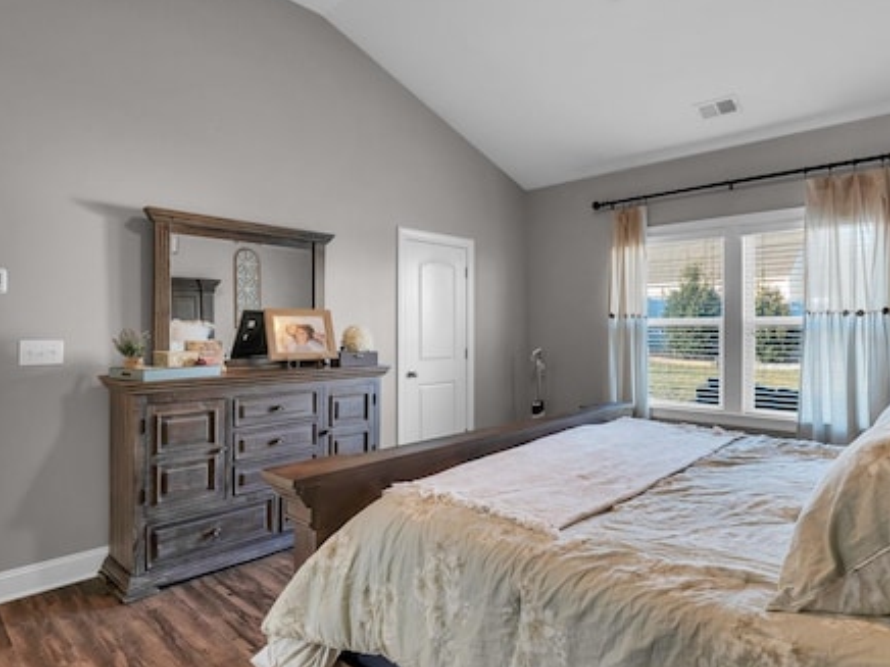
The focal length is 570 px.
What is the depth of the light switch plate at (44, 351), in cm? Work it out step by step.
Edge pixels: (17, 353), (64, 353)
Actual size ≈ 22.7 cm
Size in pixels = 64 - 17 = 47 px
Distance = focal length × actual size / size in pixels = 570 × 22.7 / 47 = 275.3 cm
